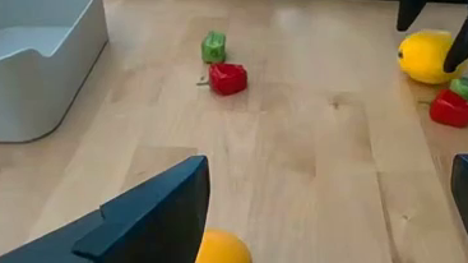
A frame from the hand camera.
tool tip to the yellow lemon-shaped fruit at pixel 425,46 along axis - 28.0 centimeters
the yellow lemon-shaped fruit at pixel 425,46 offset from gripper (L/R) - right by 11.1 centimeters
